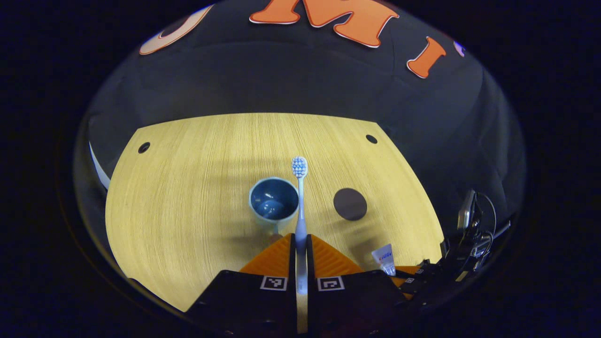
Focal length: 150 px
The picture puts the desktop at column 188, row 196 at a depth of 26.7 cm.
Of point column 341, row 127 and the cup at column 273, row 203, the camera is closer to the cup at column 273, row 203.
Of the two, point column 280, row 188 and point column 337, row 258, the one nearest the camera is point column 337, row 258.
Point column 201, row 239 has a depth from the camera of 22.4 cm.
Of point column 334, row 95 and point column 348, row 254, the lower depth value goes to point column 348, row 254.
